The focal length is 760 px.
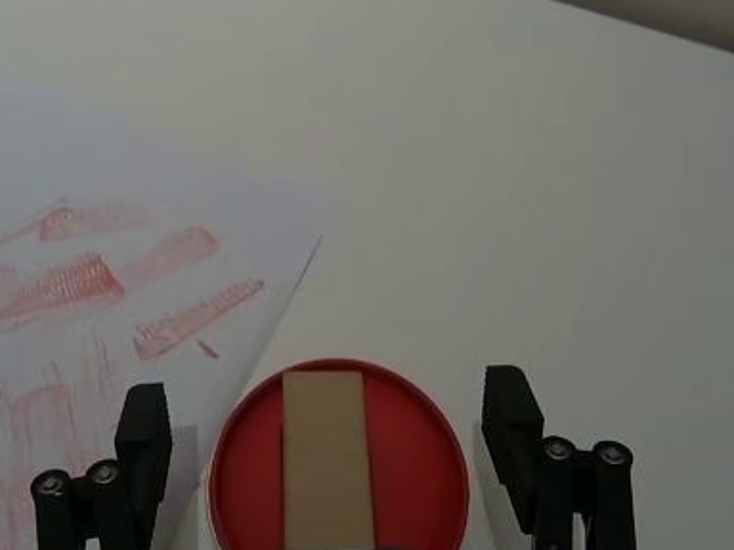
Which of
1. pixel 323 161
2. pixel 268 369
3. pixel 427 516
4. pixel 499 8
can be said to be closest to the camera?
pixel 427 516

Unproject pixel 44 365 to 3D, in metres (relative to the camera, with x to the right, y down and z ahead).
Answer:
(-0.094, 0.027, 0.215)

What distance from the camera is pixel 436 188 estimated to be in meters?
0.257

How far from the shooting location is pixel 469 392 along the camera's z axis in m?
0.226

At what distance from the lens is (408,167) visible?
0.260 m

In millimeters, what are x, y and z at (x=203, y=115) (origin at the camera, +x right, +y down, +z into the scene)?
(-58, -57, 262)

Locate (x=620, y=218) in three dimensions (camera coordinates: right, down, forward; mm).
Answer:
(84, -19, 256)

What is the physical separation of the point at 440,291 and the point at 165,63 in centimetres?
13.2

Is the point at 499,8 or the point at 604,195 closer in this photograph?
the point at 604,195

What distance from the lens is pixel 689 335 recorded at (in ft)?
0.789

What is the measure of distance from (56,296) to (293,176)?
86 millimetres

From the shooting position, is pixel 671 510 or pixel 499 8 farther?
pixel 499 8

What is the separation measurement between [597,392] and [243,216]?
0.397 feet

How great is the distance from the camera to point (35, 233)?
0.234 meters

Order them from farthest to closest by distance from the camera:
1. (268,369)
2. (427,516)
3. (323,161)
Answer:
1. (323,161)
2. (268,369)
3. (427,516)

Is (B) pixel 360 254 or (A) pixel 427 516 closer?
(A) pixel 427 516

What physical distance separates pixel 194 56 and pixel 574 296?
6.32 inches

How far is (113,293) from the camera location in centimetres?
22.8

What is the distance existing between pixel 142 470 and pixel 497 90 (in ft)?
0.622

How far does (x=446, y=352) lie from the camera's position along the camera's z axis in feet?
0.760

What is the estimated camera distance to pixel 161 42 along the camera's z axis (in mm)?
276

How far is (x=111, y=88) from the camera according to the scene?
263 mm

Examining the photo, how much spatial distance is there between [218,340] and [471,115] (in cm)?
12.2
